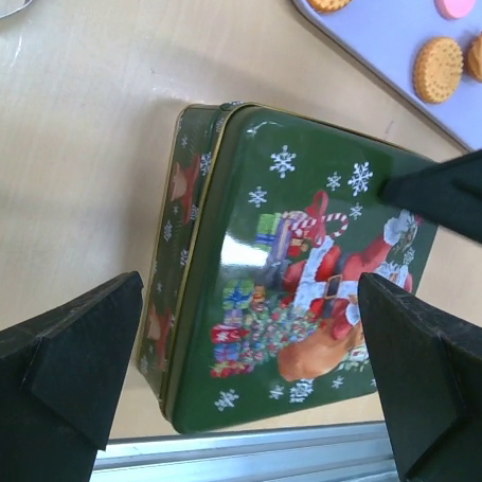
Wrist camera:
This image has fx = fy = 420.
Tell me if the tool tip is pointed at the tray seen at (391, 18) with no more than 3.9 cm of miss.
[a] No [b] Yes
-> a
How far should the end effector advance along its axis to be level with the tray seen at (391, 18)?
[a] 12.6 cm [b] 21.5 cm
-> b
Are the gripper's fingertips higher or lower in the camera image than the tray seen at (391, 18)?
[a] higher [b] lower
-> b
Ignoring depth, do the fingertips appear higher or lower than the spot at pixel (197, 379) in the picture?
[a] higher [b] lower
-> a
